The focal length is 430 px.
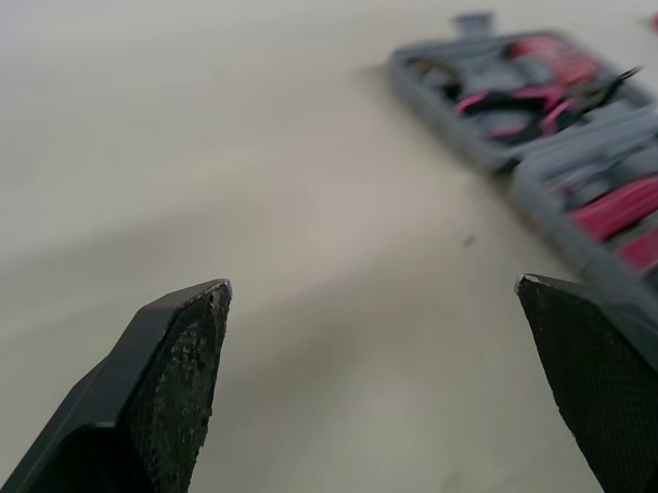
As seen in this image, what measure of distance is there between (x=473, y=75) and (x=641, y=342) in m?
0.262

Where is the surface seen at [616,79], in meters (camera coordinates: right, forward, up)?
(0.222, 0.323, 0.129)

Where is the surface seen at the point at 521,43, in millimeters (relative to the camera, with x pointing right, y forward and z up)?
(150, 326, 157)

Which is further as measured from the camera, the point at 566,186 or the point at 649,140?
the point at 649,140

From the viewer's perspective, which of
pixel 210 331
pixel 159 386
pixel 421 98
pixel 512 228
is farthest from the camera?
pixel 421 98

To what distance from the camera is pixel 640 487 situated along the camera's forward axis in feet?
0.203

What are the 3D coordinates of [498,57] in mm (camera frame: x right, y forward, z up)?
(124, 310, 138)

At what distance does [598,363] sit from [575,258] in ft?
0.515

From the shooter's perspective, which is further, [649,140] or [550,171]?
[649,140]

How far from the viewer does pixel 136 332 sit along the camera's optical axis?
68mm

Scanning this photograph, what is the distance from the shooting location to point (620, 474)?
66mm

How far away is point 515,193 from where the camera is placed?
0.746 feet

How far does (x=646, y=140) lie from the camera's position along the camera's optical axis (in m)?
0.278

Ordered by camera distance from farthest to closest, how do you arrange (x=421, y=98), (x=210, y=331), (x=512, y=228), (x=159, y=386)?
1. (x=421, y=98)
2. (x=512, y=228)
3. (x=210, y=331)
4. (x=159, y=386)

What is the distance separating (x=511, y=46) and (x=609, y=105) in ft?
0.277

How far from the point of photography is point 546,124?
26.1cm

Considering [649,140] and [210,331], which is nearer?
[210,331]

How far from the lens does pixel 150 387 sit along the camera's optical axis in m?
0.061

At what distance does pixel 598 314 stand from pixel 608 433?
0.019m

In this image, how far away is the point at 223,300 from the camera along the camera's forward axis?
0.333 feet

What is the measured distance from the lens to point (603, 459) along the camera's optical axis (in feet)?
0.229

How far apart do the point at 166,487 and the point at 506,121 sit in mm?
263

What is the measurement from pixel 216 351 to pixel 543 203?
189 millimetres
